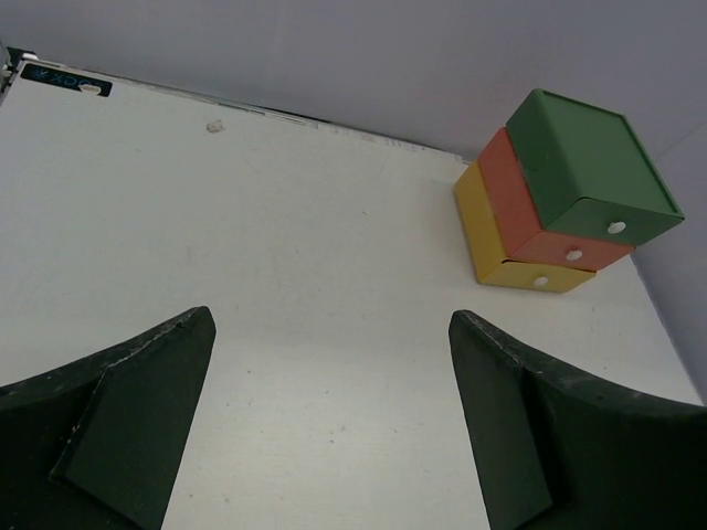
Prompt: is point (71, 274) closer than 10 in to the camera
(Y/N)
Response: N.

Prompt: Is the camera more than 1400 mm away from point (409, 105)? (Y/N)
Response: N.

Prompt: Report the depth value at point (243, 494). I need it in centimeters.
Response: 43.2 cm.

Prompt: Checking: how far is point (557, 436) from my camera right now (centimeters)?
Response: 7.5 cm.

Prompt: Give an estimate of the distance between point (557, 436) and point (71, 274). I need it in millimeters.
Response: 536 mm.

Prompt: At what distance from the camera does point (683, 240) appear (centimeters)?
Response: 84.0 cm.

